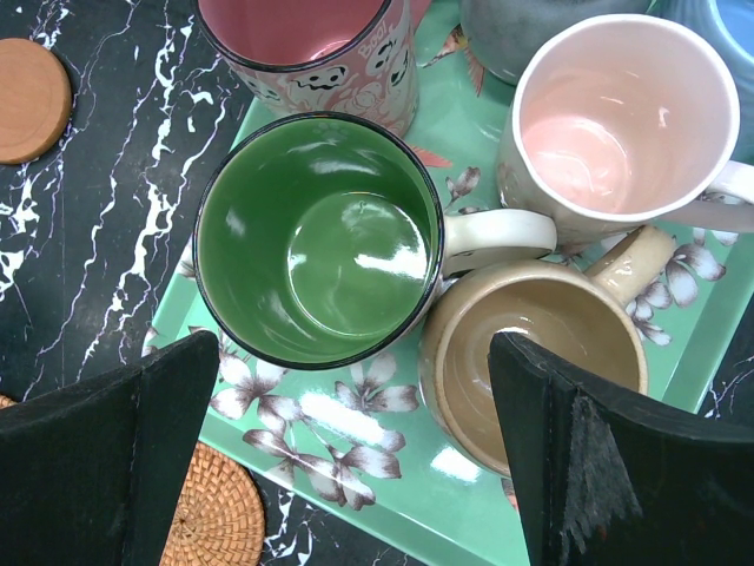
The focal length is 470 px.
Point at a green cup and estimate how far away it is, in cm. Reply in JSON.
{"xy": [325, 241], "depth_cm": 27.9}
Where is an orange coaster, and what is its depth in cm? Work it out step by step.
Pixel: (35, 87)
Edges: (35, 44), (35, 157)
Size in pixels = 157 - 44 = 113 px
Real size ~ 8.1 cm
Distance from the camera = focal length * real size / size in pixels = 470 * 8.1 / 113 = 33.7 cm
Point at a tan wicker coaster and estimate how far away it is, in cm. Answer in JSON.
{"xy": [218, 521], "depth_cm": 29.1}
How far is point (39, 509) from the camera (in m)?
0.068
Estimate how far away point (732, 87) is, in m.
0.182
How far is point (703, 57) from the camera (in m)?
0.186
